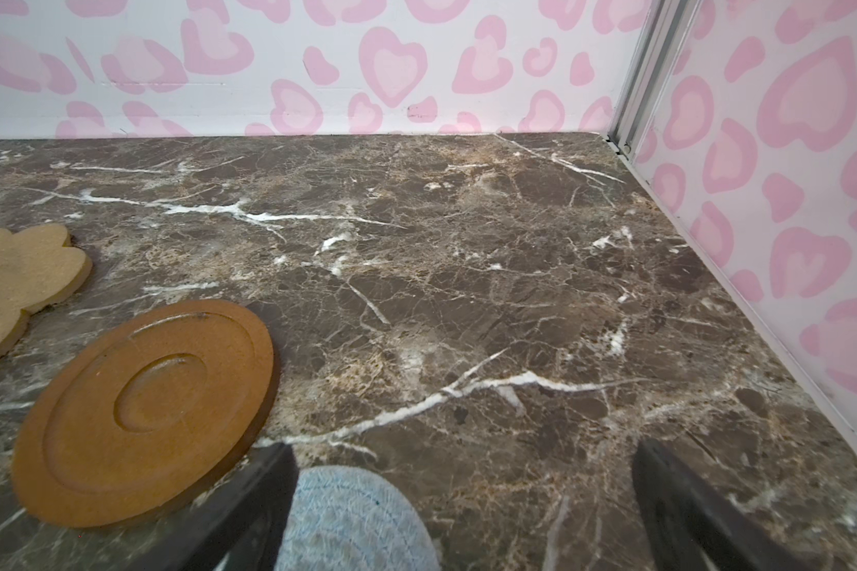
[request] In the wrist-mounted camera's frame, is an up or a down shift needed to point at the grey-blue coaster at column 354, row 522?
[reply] down
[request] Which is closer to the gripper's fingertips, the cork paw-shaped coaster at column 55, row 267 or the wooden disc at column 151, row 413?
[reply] the wooden disc
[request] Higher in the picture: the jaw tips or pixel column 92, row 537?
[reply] the jaw tips
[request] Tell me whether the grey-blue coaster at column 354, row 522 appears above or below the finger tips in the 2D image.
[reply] below
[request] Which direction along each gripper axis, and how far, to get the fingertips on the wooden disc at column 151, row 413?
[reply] left: 15.4 centimeters, down: 5.3 centimeters, forward: 6.3 centimeters
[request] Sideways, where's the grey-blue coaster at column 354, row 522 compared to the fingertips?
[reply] left: 4.5 centimeters
